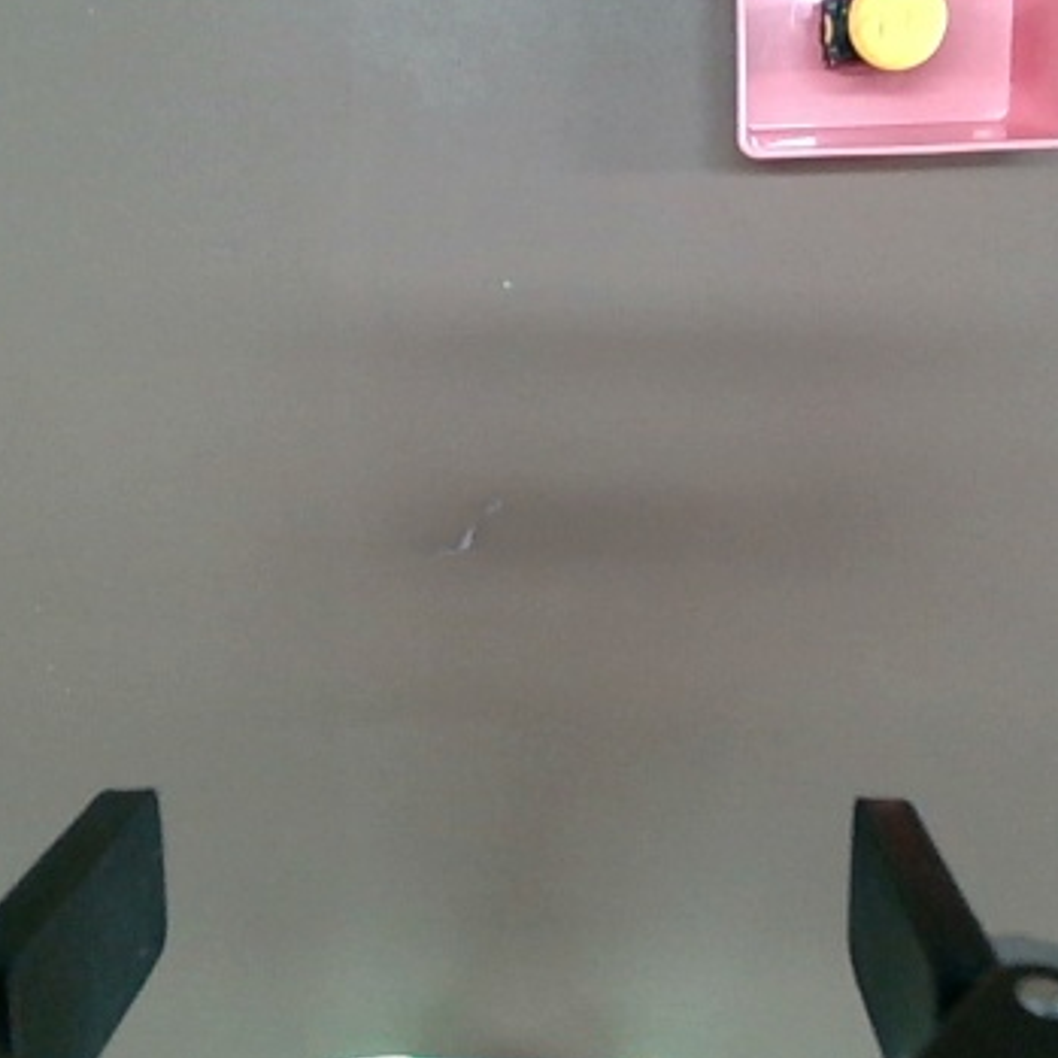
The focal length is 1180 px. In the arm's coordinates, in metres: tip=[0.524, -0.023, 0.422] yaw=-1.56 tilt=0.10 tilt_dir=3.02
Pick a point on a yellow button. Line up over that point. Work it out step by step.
Yellow button: at (901, 10)
Going straight down, the gripper lands at: (576, 338)
Error right in the picture: about 0.133 m
Error up in the picture: about 0.144 m
Picture right, in the arm's axes = (cos(yaw), sin(yaw)) = (cos(-1.56), sin(-1.56)) = (0.011, -1.000)
Picture up, in the arm's axes = (-sin(yaw), cos(yaw)) = (1.000, 0.011)
Move = error right * picture right + error up * picture up = 0.133 * (0.011, -1.000) + 0.144 * (1.000, 0.011) = (0.145, -0.131) m
New position = tip + move = (0.524, -0.023) + (0.145, -0.131) = (0.669, -0.154) m
Length of the move = sqrt(0.145^2 + (-0.131)^2) = 0.195 m
Already lined up (within 0.02 m)? 0.195 >= 0.02, so no
